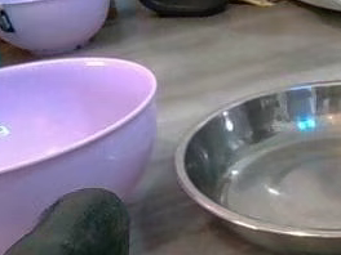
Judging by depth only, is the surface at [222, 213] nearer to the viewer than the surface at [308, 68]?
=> yes
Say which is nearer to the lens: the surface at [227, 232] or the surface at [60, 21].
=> the surface at [227, 232]
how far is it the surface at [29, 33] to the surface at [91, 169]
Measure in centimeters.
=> 37.0 centimeters
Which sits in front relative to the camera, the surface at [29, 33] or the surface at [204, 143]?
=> the surface at [204, 143]
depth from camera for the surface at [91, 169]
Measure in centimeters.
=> 21.7 centimeters
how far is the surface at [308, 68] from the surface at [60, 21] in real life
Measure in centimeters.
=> 25.7 centimeters
